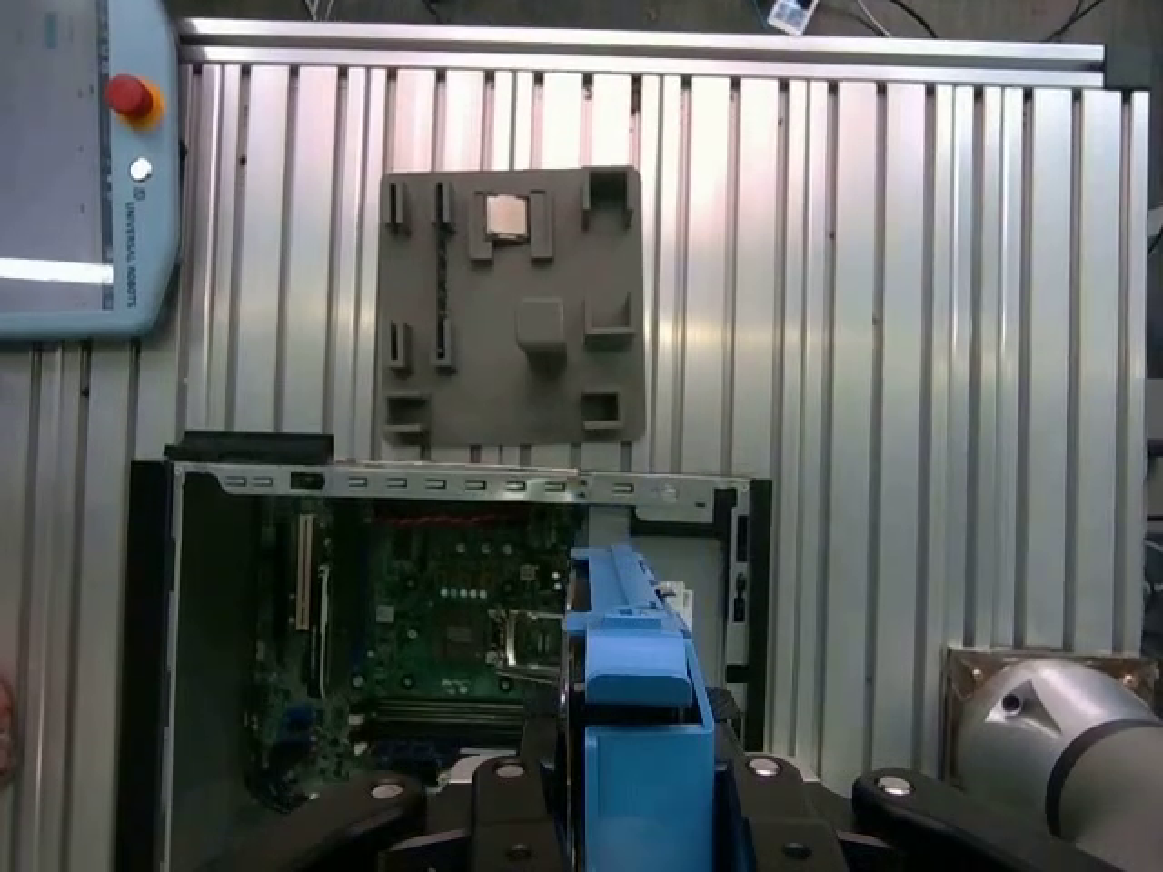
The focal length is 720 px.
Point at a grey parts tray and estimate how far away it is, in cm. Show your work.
Position in the image: (511, 271)
Endpoints: (508, 172), (512, 443)
Apparent size = sqrt((512 - 508)^2 + (443 - 172)^2) = 271 px
Actual size: about 21.5 cm
Distance = focal length * actual size / apparent size = 720 * 21.5 / 271 = 57.1 cm
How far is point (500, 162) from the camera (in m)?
0.582
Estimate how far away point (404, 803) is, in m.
0.105
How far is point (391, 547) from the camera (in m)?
0.554
